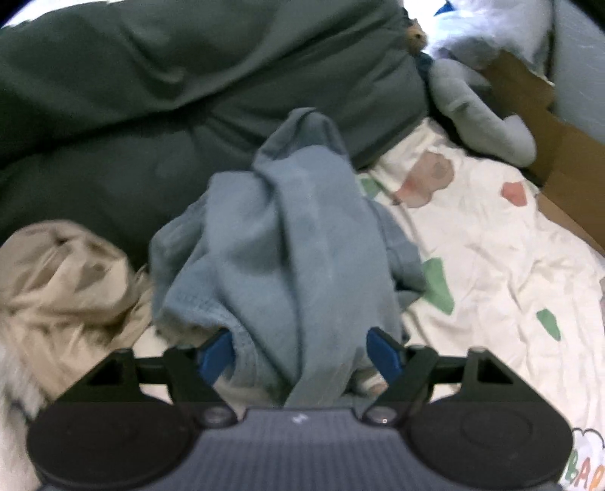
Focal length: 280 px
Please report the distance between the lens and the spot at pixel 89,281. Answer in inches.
Maybe 8.4 inches.
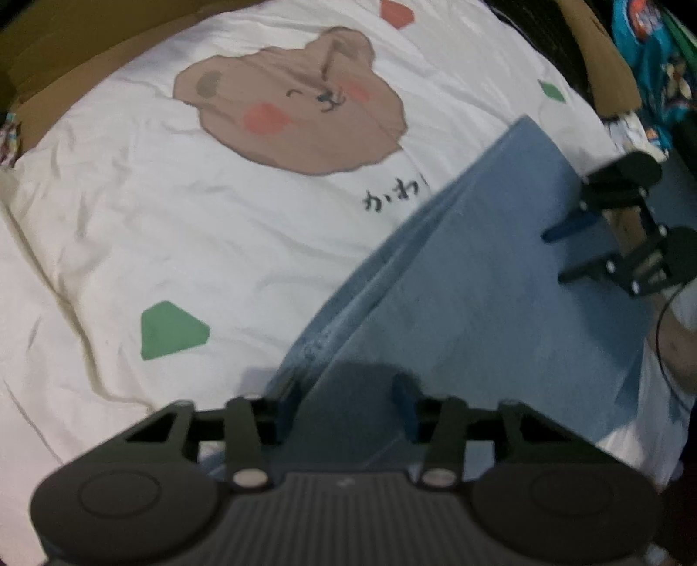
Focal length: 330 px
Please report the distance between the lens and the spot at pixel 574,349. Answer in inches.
Maybe 8.3 inches.
